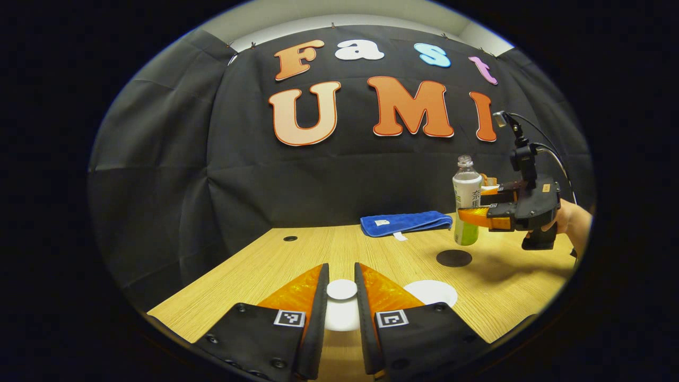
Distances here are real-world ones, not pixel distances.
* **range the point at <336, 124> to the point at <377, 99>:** 0.223 m.
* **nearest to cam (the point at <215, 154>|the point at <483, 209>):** The point at <483, 209>.
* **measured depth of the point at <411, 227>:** 0.594 m.
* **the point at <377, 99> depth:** 0.598 m.
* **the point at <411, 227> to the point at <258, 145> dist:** 0.735 m.
